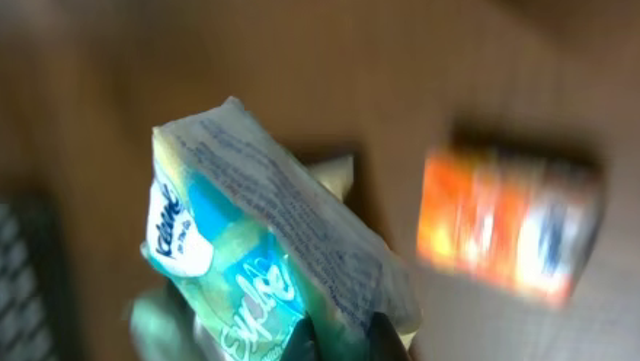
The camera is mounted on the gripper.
Need the farther of the spot at pixel column 272, row 237 and the spot at pixel column 316, row 98 from the camera. Tell me briefly. -> The spot at pixel column 316, row 98 is the farther one.
Give the depth of the spot at pixel column 389, row 319 relative to the camera. I need it in cm. Tell me briefly. -> It's 8.9 cm away.
Nearer to camera: the spot at pixel column 197, row 272, or the spot at pixel column 284, row 93? Tell me briefly. -> The spot at pixel column 197, row 272 is nearer the lens.
The spot at pixel column 291, row 37 is how far from the camera, in cm? Tell me briefly. -> 28.9 cm or so.
The spot at pixel column 264, row 6 is how far from the camera, in cm? Tell me briefly. -> Approximately 29.7 cm.
Checking: how far is the spot at pixel column 291, row 37 from the spot at pixel column 272, row 237, in cm? Tell me briefly. -> About 21.8 cm apart.
